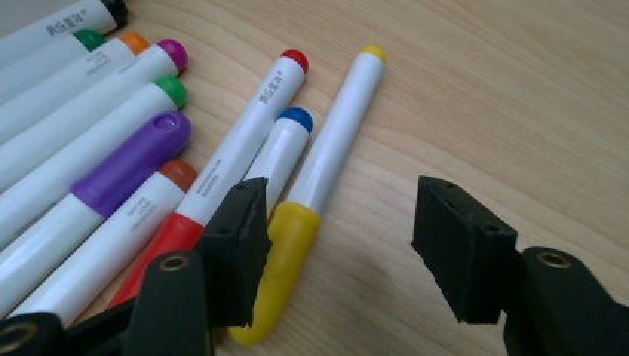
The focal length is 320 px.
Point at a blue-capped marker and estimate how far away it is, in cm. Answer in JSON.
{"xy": [273, 163], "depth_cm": 12.0}
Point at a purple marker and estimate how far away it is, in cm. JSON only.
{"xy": [31, 257], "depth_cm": 10.2}
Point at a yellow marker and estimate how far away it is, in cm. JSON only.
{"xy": [295, 223], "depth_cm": 11.0}
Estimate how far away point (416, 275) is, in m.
0.123
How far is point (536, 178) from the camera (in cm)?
14.4
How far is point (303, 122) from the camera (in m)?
0.130
